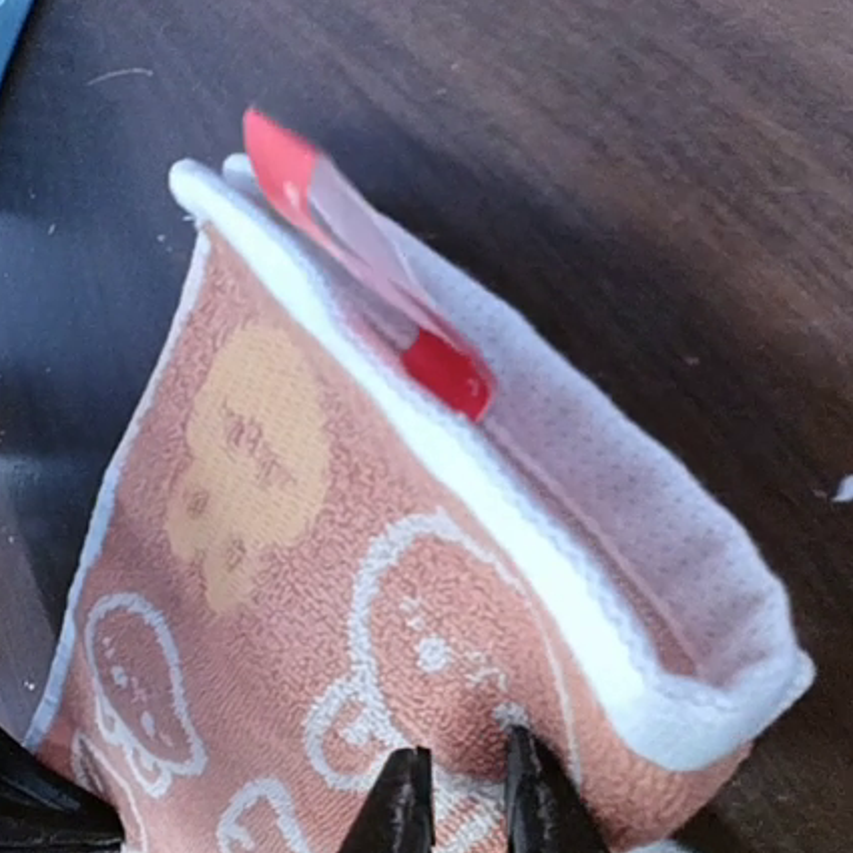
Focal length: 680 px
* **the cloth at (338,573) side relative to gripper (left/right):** left
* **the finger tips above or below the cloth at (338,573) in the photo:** below
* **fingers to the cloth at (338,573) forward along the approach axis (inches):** 1.2
